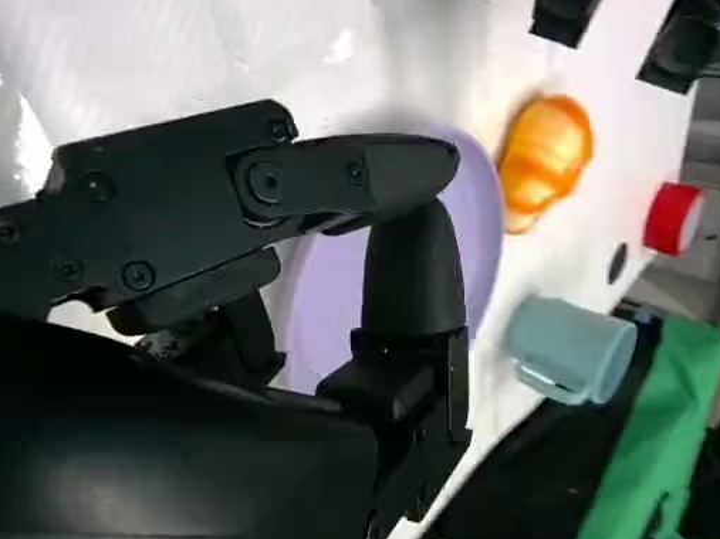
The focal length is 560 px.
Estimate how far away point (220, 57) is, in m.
0.218
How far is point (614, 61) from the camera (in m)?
0.492
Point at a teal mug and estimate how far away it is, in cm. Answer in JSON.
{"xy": [573, 353], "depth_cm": 47.5}
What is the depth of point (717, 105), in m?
1.924
